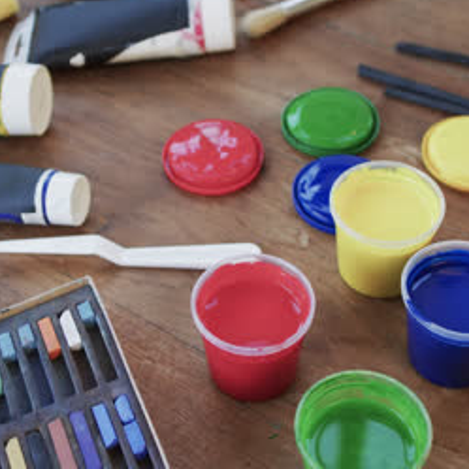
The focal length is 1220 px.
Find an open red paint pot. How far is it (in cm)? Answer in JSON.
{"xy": [253, 323], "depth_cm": 56.4}
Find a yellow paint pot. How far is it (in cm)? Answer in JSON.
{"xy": [383, 223], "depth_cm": 59.1}
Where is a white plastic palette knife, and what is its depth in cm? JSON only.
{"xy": [129, 255], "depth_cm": 63.1}
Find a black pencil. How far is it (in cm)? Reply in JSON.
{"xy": [462, 112], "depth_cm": 67.1}
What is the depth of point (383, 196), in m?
0.601
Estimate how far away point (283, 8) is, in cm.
73.6
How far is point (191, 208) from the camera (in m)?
0.654
